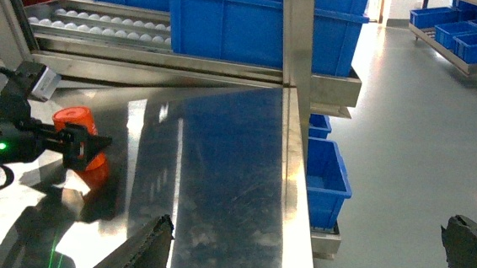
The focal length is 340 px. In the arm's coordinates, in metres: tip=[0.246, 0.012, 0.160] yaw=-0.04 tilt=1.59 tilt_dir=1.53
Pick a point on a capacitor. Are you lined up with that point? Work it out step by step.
Capacitor: pixel (74, 117)
Where the gripper would land if lowered straight down: below the picture
Offset right in the picture ≈ -0.284 m
Offset up in the picture ≈ 0.330 m
Picture right, in the arm's axes = (cos(yaw), sin(yaw)) = (cos(-0.04), sin(-0.04)) = (0.999, -0.040)
Picture up, in the arm's axes = (-sin(yaw), cos(yaw)) = (0.040, 0.999)
Move = offset right × picture right + offset up × picture up = -0.284 × (0.999, -0.040) + 0.330 × (0.040, 0.999) = (-0.271, 0.341) m
New position = tip + move = (0.246, 0.012) + (-0.271, 0.341) = (-0.025, 0.353) m
Distance to move = √((-0.271)² + 0.341²) = 0.436 m
Lined up (within 0.02 m)? 0.436 ≥ 0.02, so no
